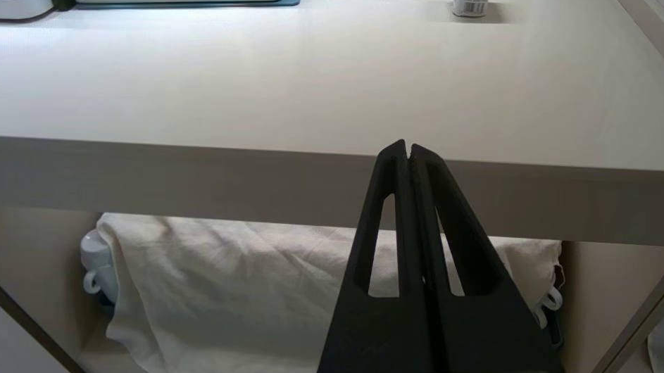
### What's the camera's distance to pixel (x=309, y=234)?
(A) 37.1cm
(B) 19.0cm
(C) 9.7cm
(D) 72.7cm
(D)

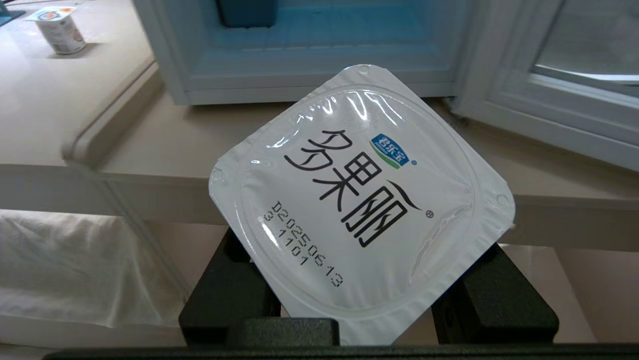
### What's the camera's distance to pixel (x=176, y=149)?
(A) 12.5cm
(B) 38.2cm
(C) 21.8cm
(B)

